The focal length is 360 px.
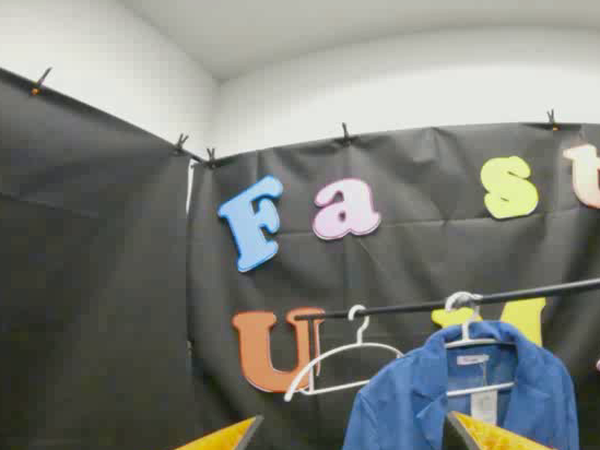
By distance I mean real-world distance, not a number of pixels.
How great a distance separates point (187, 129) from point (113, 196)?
3.356 ft

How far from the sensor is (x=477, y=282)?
2.841 feet

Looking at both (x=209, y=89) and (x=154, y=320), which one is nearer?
(x=154, y=320)

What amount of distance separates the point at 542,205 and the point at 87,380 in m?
1.396

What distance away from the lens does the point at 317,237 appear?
105.1 centimetres

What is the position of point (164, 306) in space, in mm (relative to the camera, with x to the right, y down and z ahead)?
(-409, 256, 954)

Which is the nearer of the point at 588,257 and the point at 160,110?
the point at 588,257

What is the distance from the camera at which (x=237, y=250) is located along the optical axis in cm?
110.0

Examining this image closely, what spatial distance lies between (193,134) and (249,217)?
1011 mm

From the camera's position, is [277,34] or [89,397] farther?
[277,34]

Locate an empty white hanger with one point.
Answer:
(339,360)

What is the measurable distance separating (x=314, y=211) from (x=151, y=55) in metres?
1.480

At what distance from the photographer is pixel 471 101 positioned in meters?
1.383

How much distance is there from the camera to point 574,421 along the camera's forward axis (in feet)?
1.157

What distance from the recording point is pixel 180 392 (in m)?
0.872

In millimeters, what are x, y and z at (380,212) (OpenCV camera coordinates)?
(241, -46, 1029)

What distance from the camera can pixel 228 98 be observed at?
2038mm

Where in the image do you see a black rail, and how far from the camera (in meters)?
[536,289], 0.404 meters

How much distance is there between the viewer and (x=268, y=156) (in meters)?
1.206
